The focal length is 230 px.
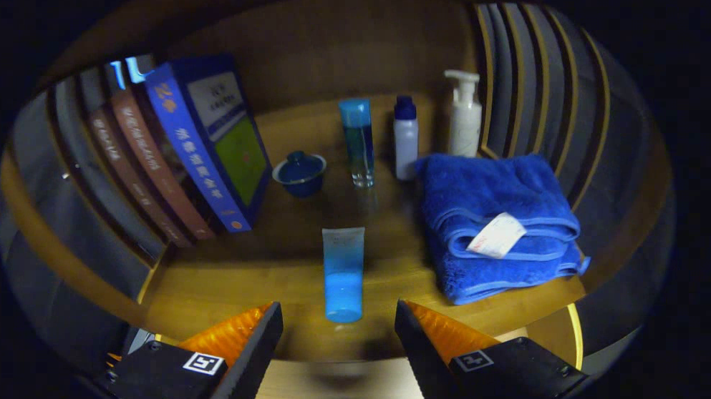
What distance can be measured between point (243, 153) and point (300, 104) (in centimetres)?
13.2

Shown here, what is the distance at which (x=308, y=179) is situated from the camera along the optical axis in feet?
1.120

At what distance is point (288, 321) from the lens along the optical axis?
0.639ft

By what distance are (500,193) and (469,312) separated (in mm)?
140

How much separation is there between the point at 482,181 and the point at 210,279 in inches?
13.57

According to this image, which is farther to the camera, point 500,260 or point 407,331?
point 500,260

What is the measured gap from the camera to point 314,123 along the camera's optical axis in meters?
0.381

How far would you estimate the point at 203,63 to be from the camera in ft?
0.679

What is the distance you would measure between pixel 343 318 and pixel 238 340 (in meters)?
0.117

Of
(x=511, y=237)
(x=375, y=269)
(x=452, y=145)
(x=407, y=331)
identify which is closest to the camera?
(x=407, y=331)

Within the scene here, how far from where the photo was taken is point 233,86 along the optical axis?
292 millimetres

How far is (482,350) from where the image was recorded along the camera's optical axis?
0.213 feet

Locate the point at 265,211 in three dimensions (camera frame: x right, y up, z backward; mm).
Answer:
(-136, -19, -340)

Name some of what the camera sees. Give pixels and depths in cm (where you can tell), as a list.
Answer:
- lidded blue cup [300, 172]: 35.9 cm
- tall clear-blue bottle [357, 140]
- blue cap [405, 109]: 28.9 cm
- drawer [334, 396]
- white pump bottle [464, 114]: 27.5 cm
- folded blue towel [497, 224]: 17.4 cm

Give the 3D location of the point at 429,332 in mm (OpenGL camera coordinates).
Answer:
(39, -75, -96)

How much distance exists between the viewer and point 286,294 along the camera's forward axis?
22.0 centimetres

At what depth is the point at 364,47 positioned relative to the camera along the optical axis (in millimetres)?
286

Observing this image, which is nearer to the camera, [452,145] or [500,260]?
[500,260]
